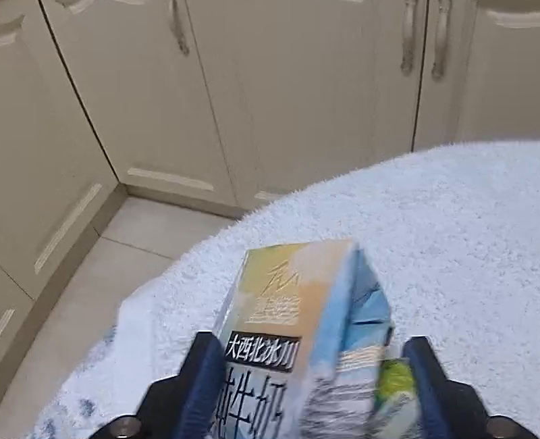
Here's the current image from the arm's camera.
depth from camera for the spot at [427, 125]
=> 66.0 cm
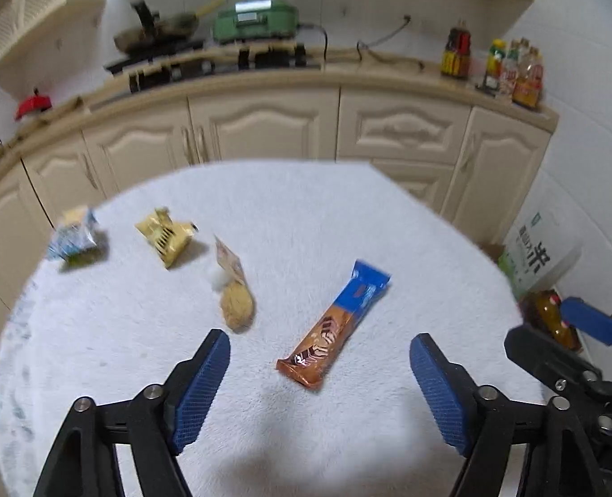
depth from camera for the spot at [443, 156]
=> 86.7 cm
